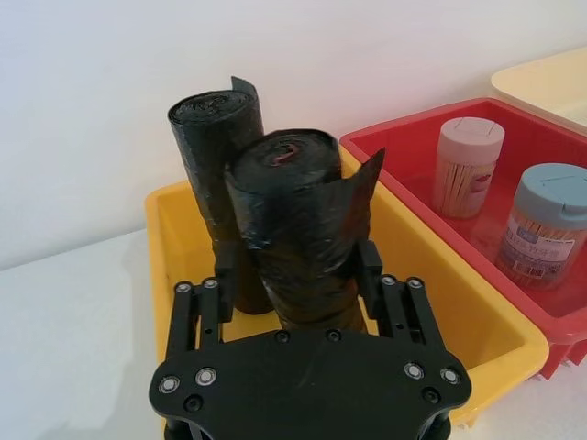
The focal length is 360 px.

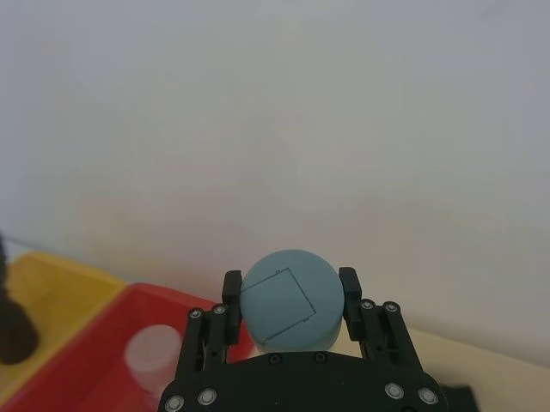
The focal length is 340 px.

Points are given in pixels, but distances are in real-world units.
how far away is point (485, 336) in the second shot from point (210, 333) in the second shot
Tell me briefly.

About 292 millimetres apart.

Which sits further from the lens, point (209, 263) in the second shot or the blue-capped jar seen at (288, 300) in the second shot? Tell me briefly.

Point (209, 263) in the second shot is deeper.

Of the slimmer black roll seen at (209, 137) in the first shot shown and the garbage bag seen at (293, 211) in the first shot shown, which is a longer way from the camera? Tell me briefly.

The slimmer black roll is further.

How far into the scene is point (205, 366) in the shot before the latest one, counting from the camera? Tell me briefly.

I'd say 93 millimetres.

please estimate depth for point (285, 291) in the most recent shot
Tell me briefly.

Maybe 136 millimetres.

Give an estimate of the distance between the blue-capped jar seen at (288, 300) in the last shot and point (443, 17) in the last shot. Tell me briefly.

~192 millimetres

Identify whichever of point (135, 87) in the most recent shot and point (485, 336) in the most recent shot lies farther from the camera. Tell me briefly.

Point (135, 87) in the most recent shot, by depth.

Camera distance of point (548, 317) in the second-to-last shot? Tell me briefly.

The depth is 192 millimetres.

